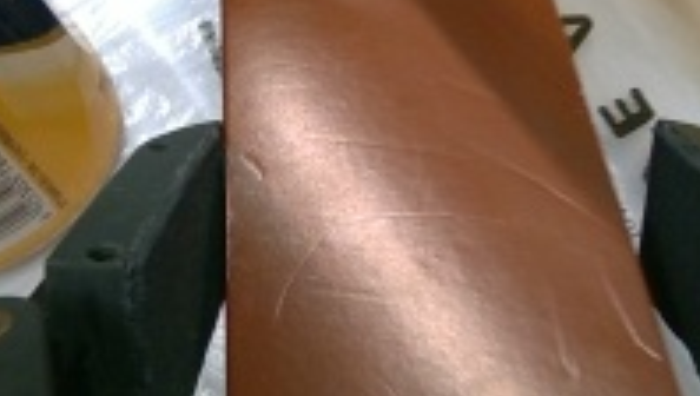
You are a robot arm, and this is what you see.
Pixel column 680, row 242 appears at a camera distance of 0.084 m.
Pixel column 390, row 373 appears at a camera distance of 0.075 m.
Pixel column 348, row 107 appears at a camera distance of 0.091 m.
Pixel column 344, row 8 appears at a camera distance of 0.098 m.
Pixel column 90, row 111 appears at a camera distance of 0.147 m.
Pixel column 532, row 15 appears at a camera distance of 0.098 m.
